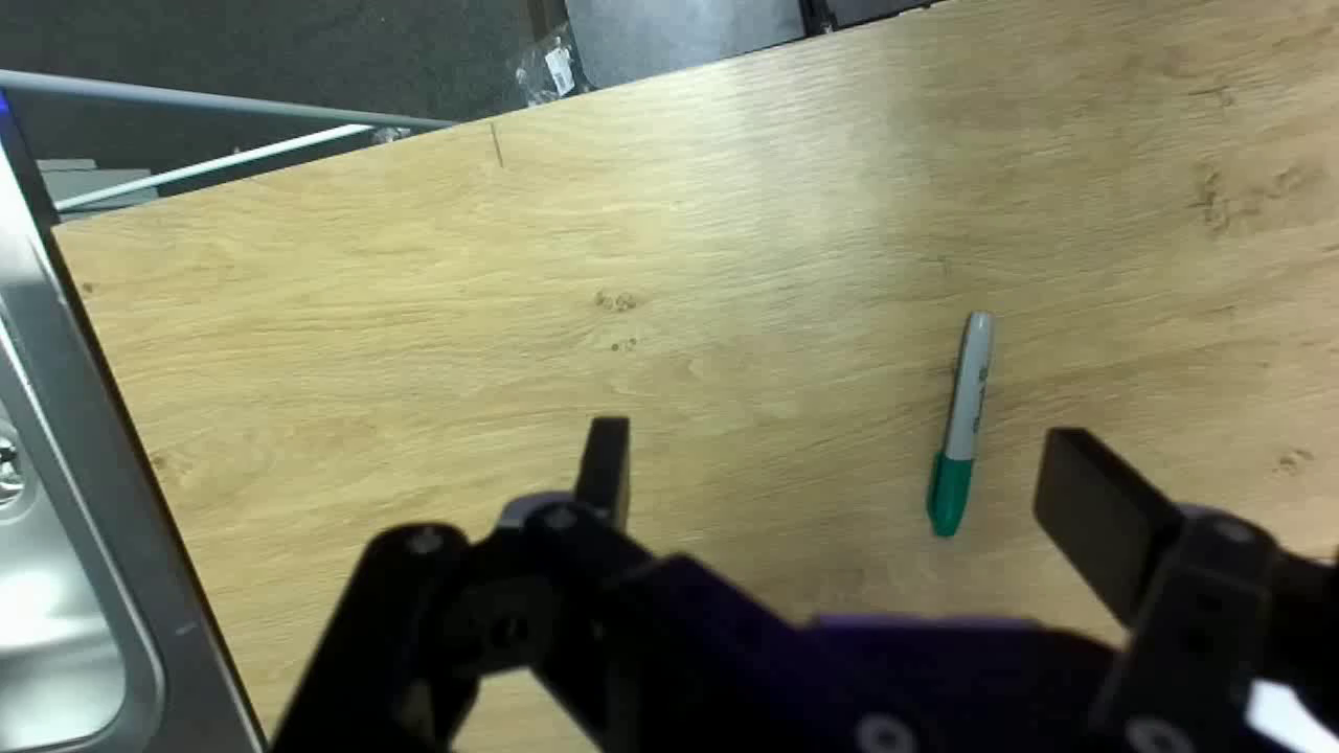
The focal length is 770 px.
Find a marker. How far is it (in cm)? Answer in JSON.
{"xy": [950, 482], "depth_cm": 45.3}
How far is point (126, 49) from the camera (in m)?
1.343
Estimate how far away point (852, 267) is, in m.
0.433
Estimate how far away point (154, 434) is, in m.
0.484
